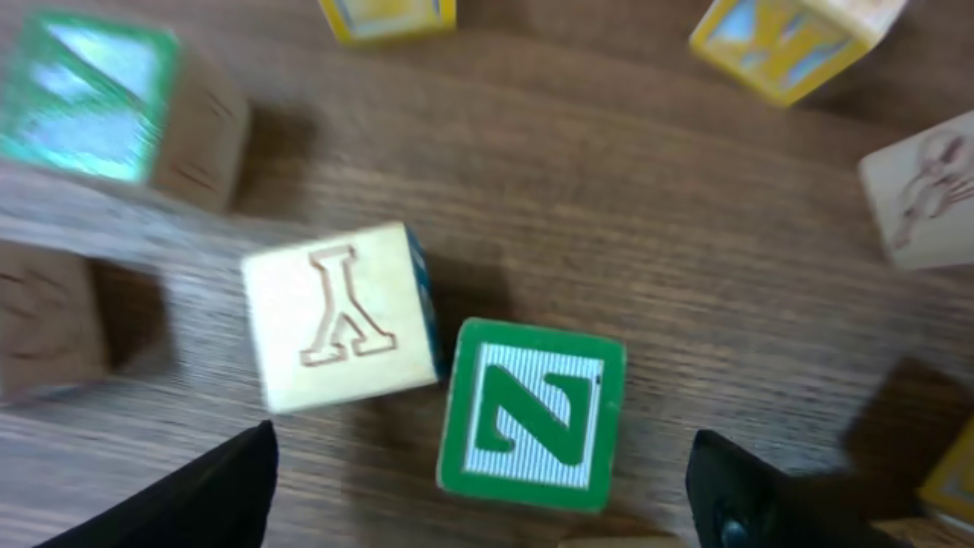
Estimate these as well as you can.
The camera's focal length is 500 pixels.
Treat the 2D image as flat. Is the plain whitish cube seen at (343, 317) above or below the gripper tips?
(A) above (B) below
(A) above
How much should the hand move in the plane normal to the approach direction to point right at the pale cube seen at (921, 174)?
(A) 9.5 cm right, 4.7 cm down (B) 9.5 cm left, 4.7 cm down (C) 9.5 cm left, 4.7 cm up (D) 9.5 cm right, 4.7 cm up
(D) 9.5 cm right, 4.7 cm up
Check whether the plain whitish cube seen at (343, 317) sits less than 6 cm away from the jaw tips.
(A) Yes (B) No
(A) Yes
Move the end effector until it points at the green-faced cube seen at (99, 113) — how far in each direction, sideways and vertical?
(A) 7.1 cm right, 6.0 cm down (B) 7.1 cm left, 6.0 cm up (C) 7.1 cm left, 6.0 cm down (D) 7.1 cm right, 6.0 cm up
(B) 7.1 cm left, 6.0 cm up
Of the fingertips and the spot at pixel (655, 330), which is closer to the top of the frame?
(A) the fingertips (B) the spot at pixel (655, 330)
(B) the spot at pixel (655, 330)
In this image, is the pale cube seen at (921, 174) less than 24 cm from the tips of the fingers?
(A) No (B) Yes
(B) Yes
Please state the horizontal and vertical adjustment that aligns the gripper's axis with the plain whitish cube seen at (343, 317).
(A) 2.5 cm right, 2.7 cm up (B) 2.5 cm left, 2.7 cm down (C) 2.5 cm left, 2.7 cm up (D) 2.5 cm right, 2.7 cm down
(C) 2.5 cm left, 2.7 cm up
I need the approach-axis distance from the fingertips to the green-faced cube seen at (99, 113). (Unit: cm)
2.3 cm
